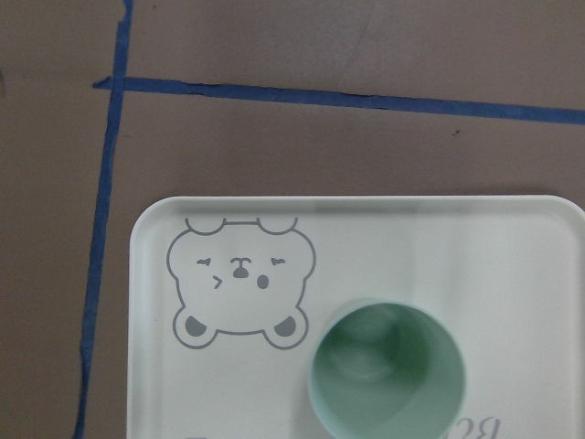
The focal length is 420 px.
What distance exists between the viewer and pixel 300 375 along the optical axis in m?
0.289

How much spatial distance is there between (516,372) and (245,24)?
305mm

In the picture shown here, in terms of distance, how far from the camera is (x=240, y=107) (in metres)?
0.299

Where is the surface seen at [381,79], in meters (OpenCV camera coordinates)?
(0.062, -0.097, 0.296)

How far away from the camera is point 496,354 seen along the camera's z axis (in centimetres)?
28.5

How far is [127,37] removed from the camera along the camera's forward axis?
0.303m

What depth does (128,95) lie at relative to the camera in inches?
11.88

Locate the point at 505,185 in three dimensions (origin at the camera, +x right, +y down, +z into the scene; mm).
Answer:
(146, -23, 290)

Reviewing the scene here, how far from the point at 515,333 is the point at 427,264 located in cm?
7.4

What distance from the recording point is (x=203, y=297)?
0.961ft

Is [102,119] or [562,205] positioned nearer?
[562,205]

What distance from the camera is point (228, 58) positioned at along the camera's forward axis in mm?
300

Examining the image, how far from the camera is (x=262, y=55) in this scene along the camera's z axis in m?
0.300

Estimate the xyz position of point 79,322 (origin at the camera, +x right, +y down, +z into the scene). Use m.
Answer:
(-0.150, 0.073, 0.297)

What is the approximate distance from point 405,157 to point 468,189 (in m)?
0.048

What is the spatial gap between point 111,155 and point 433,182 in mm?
227

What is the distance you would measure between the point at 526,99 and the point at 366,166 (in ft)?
0.396

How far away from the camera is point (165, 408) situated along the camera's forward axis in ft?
0.951

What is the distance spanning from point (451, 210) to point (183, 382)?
8.60 inches
